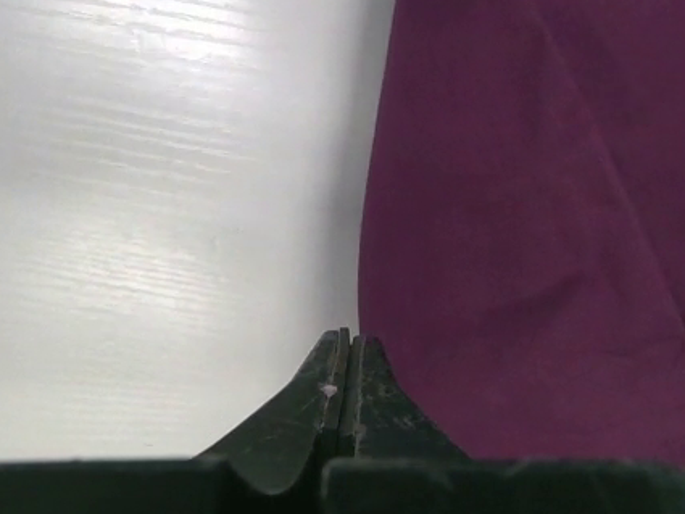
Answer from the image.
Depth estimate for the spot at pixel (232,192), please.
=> approximately 205 mm
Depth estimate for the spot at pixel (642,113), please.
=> approximately 203 mm
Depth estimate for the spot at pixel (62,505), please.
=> approximately 33 mm
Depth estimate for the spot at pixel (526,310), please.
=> approximately 220 mm
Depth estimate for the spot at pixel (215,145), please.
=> approximately 200 mm
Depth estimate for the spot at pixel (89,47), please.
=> approximately 189 mm
